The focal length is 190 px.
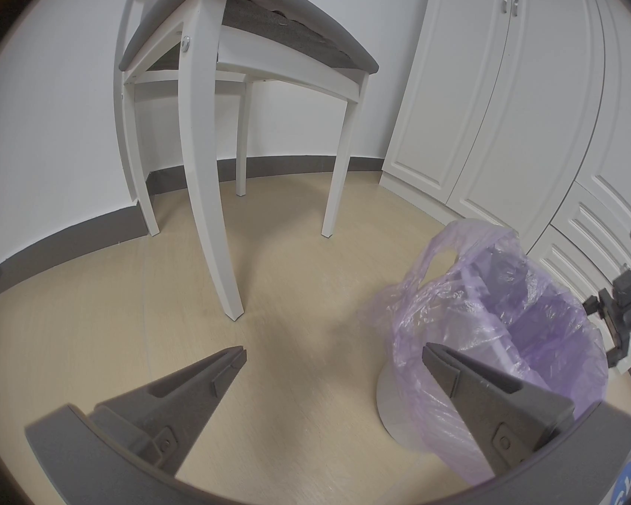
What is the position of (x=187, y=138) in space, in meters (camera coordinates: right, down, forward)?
(-0.117, -0.102, 0.141)

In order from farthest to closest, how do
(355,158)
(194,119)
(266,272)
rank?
(355,158)
(266,272)
(194,119)

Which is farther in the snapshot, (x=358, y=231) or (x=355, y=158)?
(x=355, y=158)

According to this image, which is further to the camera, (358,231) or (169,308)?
(358,231)

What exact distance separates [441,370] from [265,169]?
36.25 inches

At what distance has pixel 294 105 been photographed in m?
0.71

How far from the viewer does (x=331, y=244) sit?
1.738 feet

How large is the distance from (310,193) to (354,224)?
0.804 ft

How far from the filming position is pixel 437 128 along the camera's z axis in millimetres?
643

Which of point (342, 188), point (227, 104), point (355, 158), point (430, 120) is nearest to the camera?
point (342, 188)

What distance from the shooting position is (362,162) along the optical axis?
3.690 feet

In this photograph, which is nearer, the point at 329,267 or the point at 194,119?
the point at 194,119

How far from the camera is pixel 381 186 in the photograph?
998 mm

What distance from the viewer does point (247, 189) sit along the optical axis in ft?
2.38

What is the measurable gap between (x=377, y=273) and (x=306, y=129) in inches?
29.16

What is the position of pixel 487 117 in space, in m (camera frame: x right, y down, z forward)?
(0.630, -0.513, 0.460)

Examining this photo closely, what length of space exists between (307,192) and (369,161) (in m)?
0.64

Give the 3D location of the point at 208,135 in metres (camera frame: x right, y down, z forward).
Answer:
(-0.097, -0.104, 0.146)

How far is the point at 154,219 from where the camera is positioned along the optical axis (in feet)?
1.42

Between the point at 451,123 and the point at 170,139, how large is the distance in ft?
3.54

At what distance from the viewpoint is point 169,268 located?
1.242 ft

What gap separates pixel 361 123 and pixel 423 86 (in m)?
0.39

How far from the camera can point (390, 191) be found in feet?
3.16
